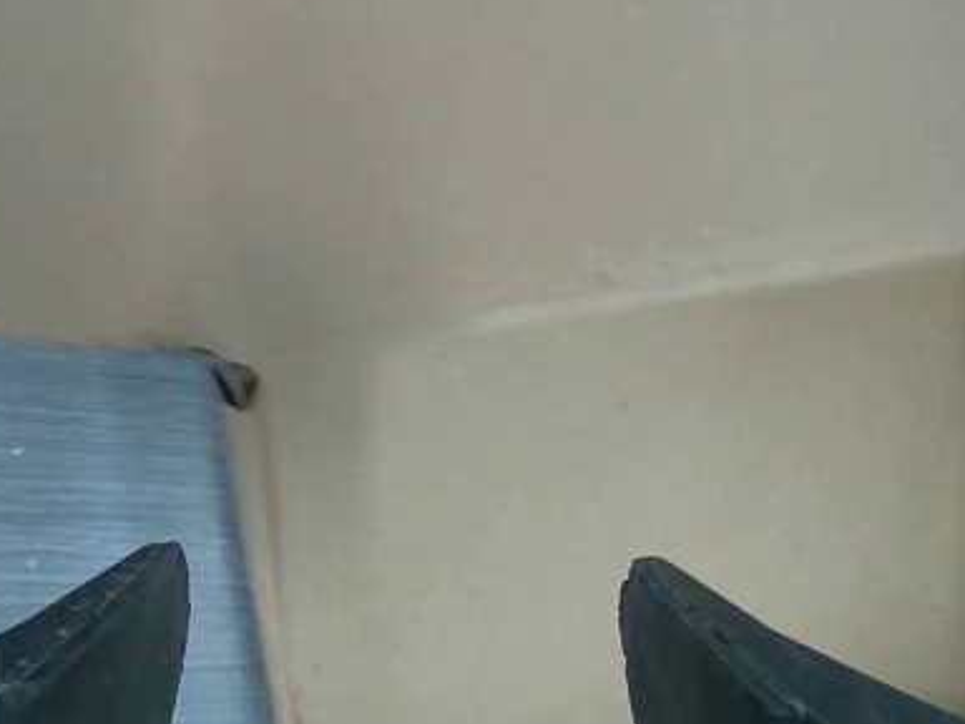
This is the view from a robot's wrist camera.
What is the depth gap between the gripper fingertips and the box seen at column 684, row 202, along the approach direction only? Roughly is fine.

About 11 centimeters.

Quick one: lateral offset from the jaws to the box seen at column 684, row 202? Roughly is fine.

It comes to 7 centimeters right.

